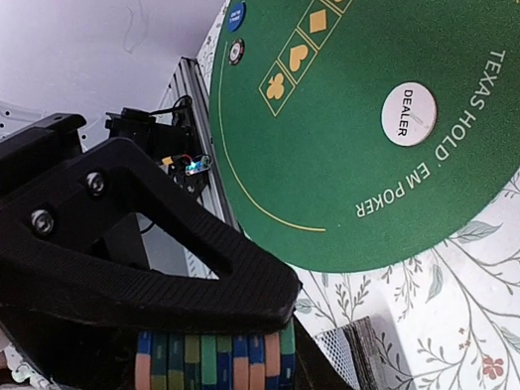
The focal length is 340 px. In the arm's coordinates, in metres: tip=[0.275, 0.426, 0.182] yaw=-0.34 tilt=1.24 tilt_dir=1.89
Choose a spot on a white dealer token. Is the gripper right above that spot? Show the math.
White dealer token: at (410, 109)
Spot straight below the gripper: (449, 285)
Gap right in the image ≈ 0.000 m
Gap up in the image ≈ 0.125 m
Image right, in the arm's axes = (cos(yaw), sin(yaw)) = (cos(-0.34), sin(-0.34)) = (0.943, -0.333)
Image up, in the arm's axes = (-sin(yaw), cos(yaw)) = (0.333, 0.943)
Move = gap right × image right + gap up × image up = 0.000 × (0.943, -0.333) + 0.125 × (0.333, 0.943) = (0.042, 0.118) m
Target = tip + move = (0.275, 0.426) + (0.042, 0.118) = (0.317, 0.544) m
Distance to move = √(0.042² + 0.118²) = 0.125 m
Lined up (within 0.02 m)? 0.125 ≥ 0.02, so no
